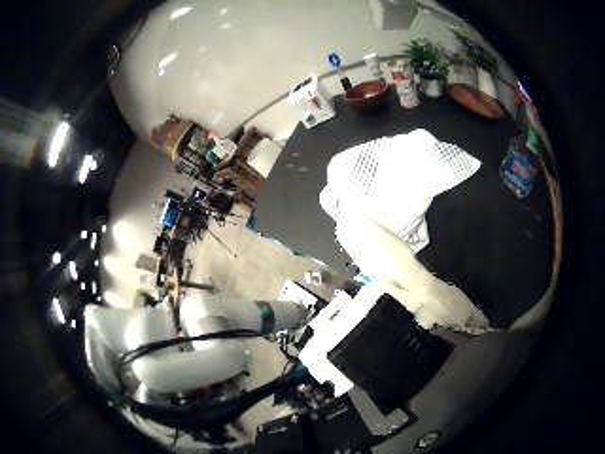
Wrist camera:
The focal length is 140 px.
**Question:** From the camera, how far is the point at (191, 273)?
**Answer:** 308.0 cm.

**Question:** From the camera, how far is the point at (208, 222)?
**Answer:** 345.3 cm.

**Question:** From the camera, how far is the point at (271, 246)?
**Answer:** 165.5 cm.

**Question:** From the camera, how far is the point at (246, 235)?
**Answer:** 205.1 cm.

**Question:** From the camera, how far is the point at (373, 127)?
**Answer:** 41.5 cm.

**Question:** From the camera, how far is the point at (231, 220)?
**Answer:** 257.1 cm.

